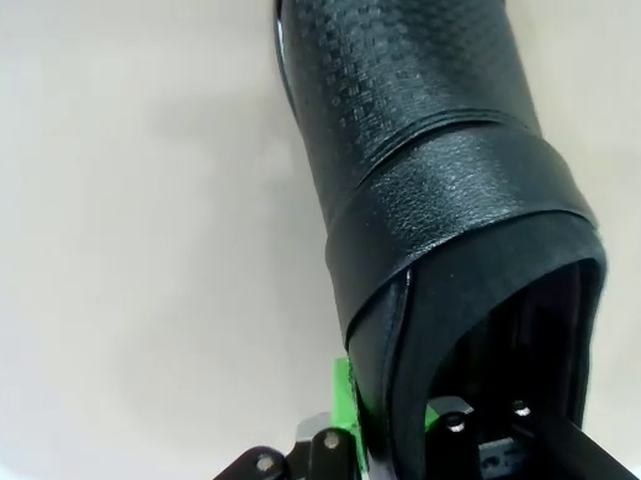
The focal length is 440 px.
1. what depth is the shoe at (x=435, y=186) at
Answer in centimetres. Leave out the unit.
9.3
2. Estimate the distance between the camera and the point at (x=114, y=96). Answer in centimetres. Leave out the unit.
17.4
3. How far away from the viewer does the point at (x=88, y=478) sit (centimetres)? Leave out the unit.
24.1
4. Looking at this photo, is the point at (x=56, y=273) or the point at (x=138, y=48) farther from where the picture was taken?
point at (x=56, y=273)
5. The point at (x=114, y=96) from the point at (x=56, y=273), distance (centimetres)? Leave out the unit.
9.2
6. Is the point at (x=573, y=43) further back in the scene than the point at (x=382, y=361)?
yep
